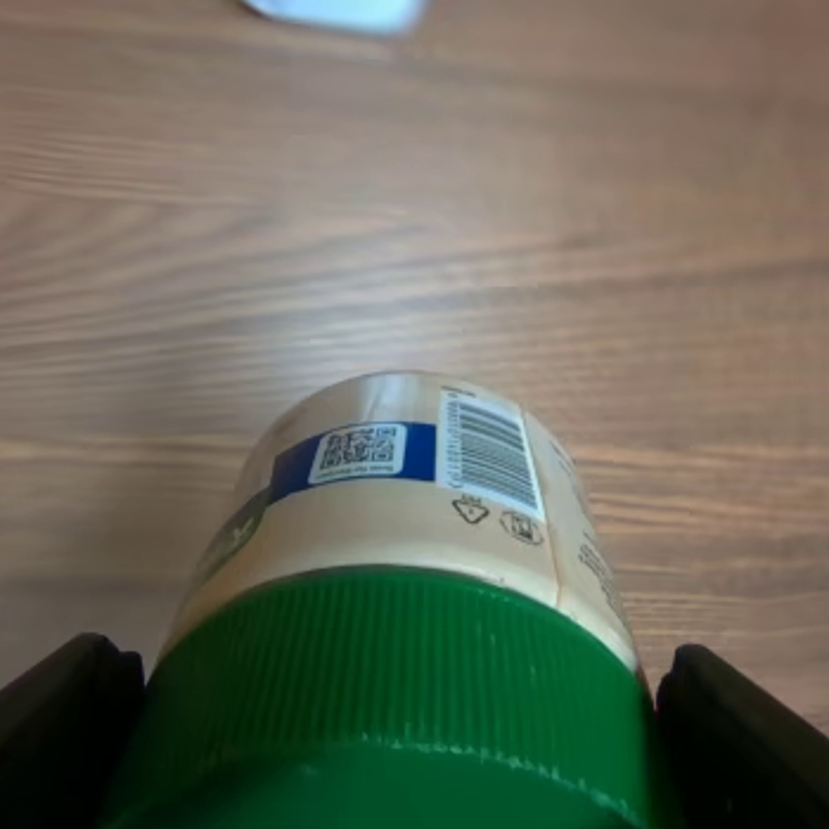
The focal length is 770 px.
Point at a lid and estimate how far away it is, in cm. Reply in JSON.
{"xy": [389, 702], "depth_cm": 6.9}
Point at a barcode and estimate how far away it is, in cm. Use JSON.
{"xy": [489, 467], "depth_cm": 10.5}
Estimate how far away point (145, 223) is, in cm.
40.2
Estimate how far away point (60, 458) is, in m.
0.393
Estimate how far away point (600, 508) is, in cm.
44.8
